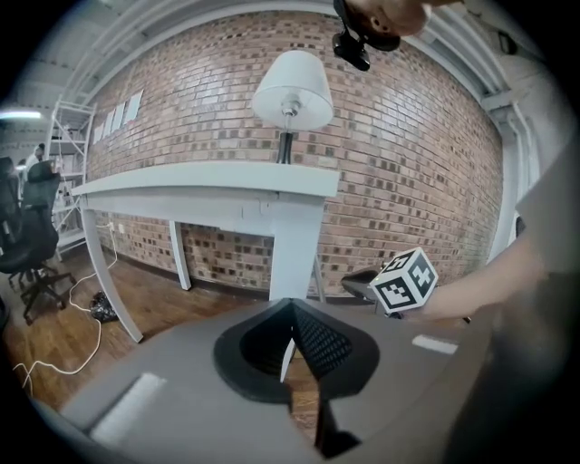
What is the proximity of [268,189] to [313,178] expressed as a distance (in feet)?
0.130

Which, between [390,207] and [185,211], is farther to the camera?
[390,207]

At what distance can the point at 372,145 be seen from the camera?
63.4 centimetres

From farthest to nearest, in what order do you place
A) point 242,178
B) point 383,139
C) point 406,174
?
point 406,174
point 383,139
point 242,178

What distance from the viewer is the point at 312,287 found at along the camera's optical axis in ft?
2.891

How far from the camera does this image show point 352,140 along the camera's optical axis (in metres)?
0.633

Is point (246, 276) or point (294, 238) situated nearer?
point (294, 238)

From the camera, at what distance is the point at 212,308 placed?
0.754m

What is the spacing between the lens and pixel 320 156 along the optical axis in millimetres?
665

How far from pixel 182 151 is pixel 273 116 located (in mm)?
730

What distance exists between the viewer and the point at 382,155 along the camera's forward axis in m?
0.647

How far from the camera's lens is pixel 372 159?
0.657 m

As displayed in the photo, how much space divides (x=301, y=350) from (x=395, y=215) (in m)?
0.957

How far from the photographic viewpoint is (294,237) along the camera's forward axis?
6.03 inches

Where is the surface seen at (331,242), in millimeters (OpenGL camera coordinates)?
(252, -62, -794)

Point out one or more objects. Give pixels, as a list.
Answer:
- lamp (293, 91)

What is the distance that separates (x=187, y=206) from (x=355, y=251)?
87.1cm

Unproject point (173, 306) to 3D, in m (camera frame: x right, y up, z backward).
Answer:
(-0.759, -0.493, -0.672)
